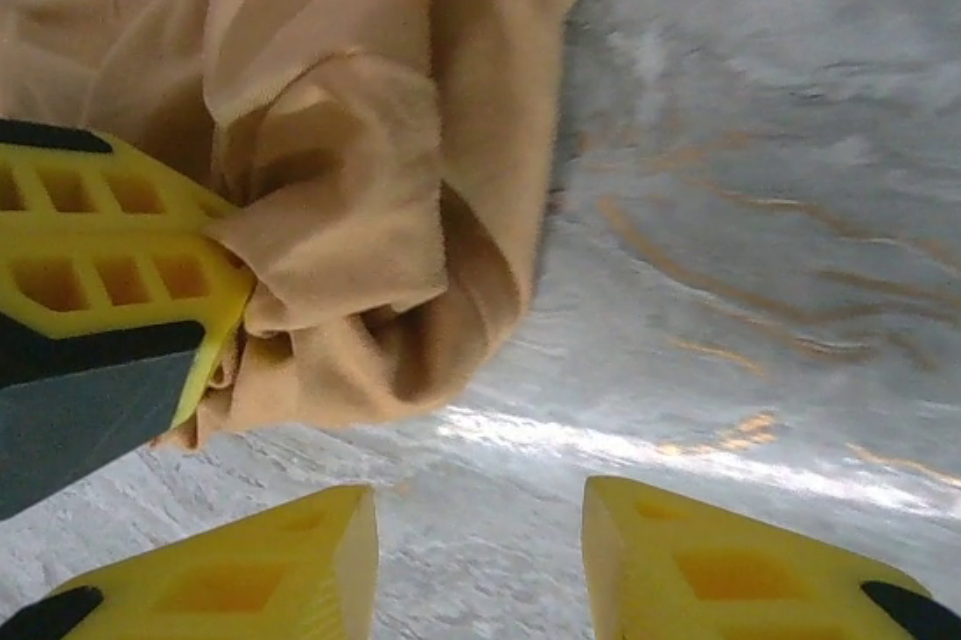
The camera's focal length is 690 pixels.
[request] how far do the fingers have to go forward to get to the fabric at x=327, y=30
Measure in cm. Digits only.
[reply] 4.4
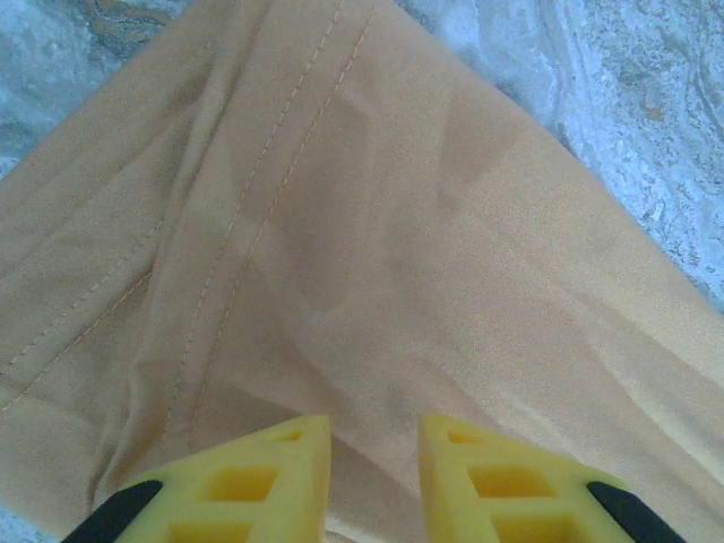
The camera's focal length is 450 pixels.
[request] how far do the fingers have to go forward to get to the fabric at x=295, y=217
Measure in cm. Digits only.
[reply] 3.8
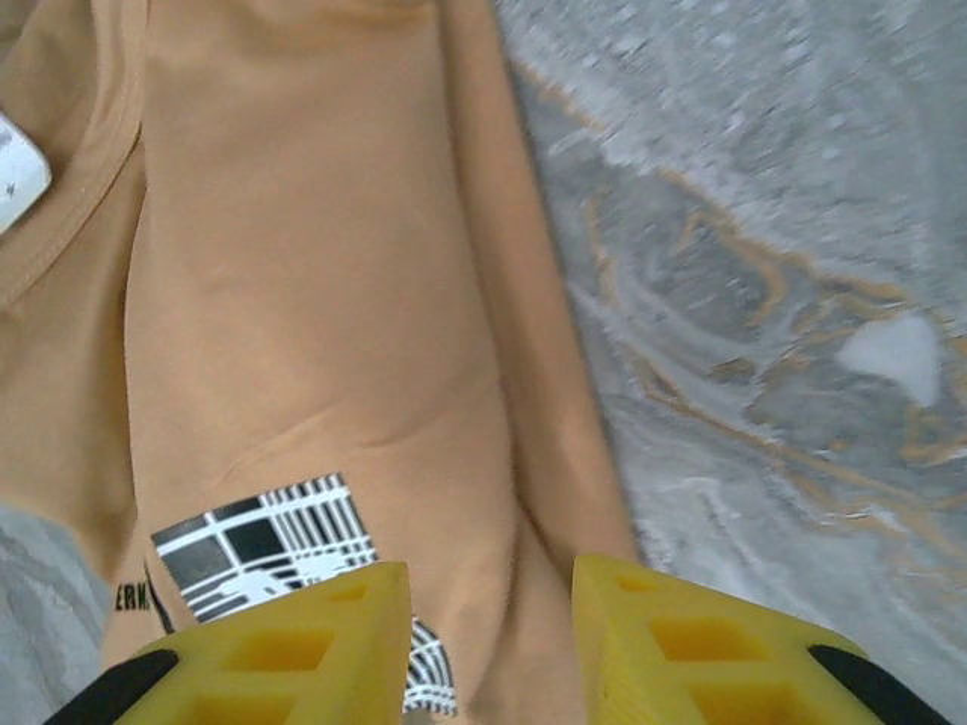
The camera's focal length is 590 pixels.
[request] how far do the fingers have to go forward to get to the white tag
Measure in cm. Digits only.
[reply] 10.1
